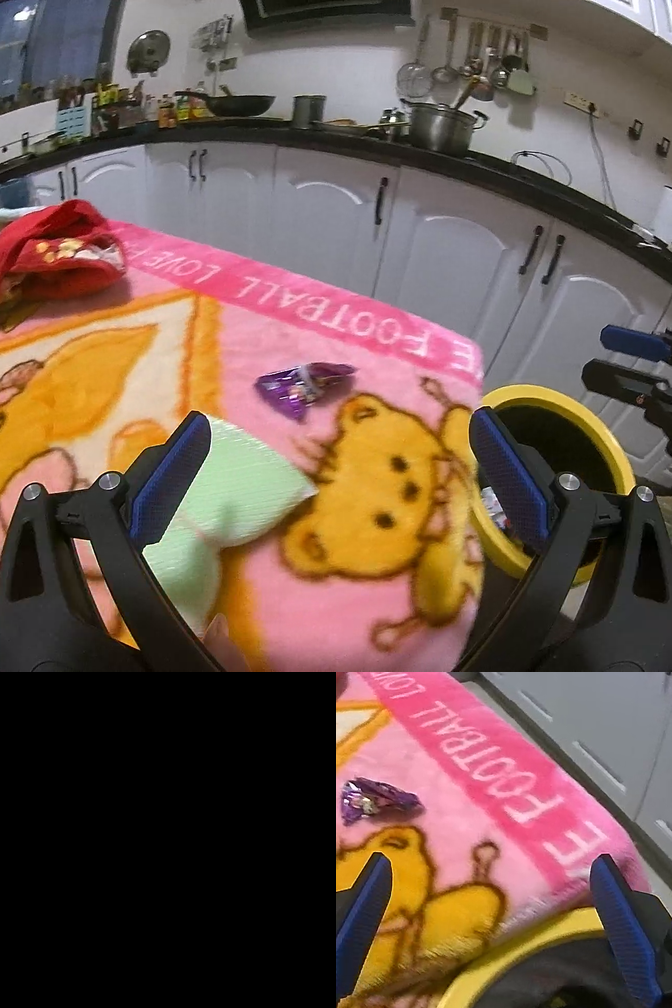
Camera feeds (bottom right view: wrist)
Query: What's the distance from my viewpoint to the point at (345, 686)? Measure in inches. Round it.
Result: 19 inches.
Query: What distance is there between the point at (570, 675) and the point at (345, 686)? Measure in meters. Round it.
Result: 0.71 meters.
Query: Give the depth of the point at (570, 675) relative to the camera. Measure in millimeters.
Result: 963 millimeters.
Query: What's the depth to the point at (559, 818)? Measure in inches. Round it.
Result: 12 inches.
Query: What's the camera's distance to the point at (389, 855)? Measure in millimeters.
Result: 272 millimeters.
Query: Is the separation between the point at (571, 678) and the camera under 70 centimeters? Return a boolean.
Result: False
